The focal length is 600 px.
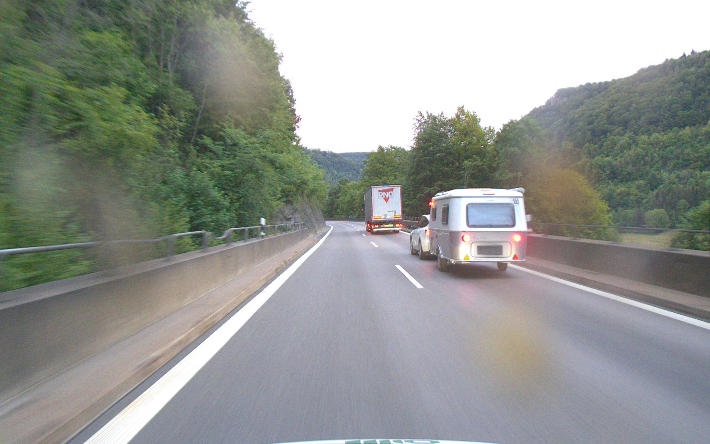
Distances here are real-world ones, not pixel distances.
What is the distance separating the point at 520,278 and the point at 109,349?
10.8 metres

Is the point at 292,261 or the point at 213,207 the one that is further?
the point at 213,207

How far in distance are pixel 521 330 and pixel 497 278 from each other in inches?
256

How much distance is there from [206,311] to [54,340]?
3.76 meters

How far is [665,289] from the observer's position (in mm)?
11304

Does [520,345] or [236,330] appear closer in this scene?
[520,345]

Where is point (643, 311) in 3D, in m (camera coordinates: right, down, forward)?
(4.56, 1.42, 9.61)

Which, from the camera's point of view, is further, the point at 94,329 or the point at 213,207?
the point at 213,207

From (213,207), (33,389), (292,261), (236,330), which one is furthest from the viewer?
(213,207)

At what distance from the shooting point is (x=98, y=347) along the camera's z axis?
20.5 ft

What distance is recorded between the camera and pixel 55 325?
17.5 ft

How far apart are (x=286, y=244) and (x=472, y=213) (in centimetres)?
1341

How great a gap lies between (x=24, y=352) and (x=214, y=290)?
6.89 meters

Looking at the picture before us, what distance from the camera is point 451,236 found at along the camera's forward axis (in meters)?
15.5

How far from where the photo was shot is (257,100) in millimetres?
46274

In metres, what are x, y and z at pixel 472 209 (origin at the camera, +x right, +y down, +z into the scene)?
(2.70, -0.21, 14.46)

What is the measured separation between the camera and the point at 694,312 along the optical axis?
31.4 ft

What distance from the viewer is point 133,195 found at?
101 feet

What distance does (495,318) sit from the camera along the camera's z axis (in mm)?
9179

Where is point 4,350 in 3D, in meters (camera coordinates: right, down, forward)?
(-2.69, 0.95, 4.51)

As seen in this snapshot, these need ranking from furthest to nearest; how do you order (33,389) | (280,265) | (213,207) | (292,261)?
(213,207), (292,261), (280,265), (33,389)

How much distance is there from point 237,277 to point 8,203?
4946 mm

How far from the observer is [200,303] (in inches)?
390
